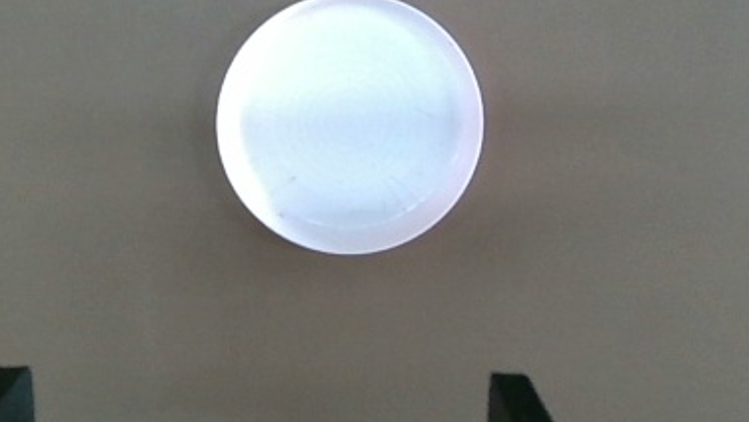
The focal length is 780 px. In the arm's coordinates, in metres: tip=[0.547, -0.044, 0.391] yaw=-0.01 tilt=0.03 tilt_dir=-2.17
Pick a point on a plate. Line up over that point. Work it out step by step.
Plate: at (350, 101)
Going straight down, the gripper lands at: (305, 119)
Offset right in the image ~ 0.031 m
Offset up in the image ~ 0.013 m
Image right, in the arm's axes = (cos(yaw), sin(yaw)) = (cos(-0.01), sin(-0.01)) = (1.000, -0.010)
Image up, in the arm's axes = (-sin(yaw), cos(yaw)) = (0.010, 1.000)
Move = offset right * image right + offset up * image up = 0.031 * (1.000, -0.010) + 0.013 * (0.010, 1.000) = (0.031, 0.013) m
Target = tip + move = (0.547, -0.044) + (0.031, 0.013) = (0.578, -0.031) m
Length of the move = sqrt(0.031**2 + 0.013**2) = 0.034 m
Lined up before the move (within 0.02 m)? 0.034 >= 0.02, so no
